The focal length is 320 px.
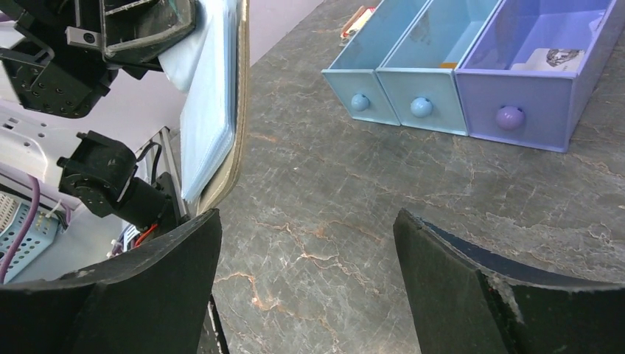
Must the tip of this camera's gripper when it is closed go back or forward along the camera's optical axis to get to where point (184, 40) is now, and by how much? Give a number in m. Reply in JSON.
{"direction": "forward", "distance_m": 0.019}

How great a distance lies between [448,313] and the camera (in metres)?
0.091

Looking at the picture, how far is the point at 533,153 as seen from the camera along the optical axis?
0.253 m

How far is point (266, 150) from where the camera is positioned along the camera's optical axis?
458 mm

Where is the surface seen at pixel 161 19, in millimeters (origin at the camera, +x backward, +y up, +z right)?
(-171, 86, -81)

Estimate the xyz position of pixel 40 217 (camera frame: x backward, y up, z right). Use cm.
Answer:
(-67.6, -8.4, -57.8)

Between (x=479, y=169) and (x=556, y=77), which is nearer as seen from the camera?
(x=556, y=77)

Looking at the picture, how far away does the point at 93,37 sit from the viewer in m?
0.195

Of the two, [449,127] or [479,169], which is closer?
[479,169]

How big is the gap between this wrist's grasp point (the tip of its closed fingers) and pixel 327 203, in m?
0.189

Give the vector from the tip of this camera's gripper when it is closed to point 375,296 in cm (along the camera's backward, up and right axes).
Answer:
(-10.3, -7.7, 5.3)

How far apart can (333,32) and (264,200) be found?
0.348m

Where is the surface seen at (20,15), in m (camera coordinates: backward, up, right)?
(-0.257, 0.132, -0.235)

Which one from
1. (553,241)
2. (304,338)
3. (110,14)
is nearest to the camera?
(110,14)

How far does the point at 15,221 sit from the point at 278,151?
60.1 centimetres

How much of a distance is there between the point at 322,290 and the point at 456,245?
203mm

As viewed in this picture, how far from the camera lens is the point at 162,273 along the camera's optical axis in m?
0.089

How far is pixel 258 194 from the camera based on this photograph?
408mm

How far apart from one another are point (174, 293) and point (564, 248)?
23.4 centimetres

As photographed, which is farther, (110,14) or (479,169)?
(479,169)

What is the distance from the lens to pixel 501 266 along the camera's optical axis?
0.080 meters

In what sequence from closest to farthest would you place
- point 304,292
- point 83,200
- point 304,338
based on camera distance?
point 304,338 < point 304,292 < point 83,200

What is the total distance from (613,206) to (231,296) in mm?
324

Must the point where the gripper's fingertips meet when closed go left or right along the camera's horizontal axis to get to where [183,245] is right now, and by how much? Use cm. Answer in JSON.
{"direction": "left", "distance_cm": 4.0}

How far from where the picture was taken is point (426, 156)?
0.305 meters

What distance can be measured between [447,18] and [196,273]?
1.185 feet

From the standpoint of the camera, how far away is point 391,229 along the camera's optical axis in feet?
0.918
